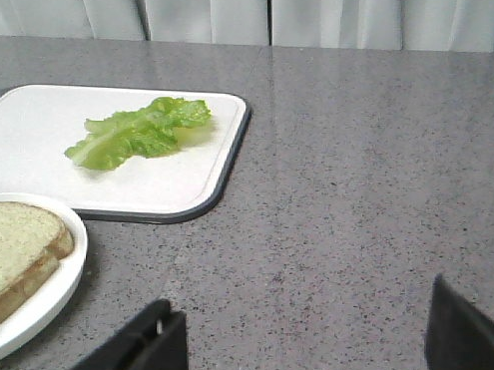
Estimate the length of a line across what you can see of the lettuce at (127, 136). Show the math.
True size ≈ 15.0 cm
Opposite edges: (66, 156), (209, 111)
Size in pixels = √((209 - 66)² + (156 - 111)²) = 150 px
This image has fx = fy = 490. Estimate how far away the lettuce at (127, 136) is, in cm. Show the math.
Depth = focal length × true size / size in pixels = 490 × 15.0 / 150 = 49.0 cm
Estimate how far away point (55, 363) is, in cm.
31.9
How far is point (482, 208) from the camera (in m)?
0.446
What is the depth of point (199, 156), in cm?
50.6
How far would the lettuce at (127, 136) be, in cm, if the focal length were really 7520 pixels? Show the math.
Depth = focal length × true size / size in pixels = 7520 × 15.0 / 150 = 752.0 cm
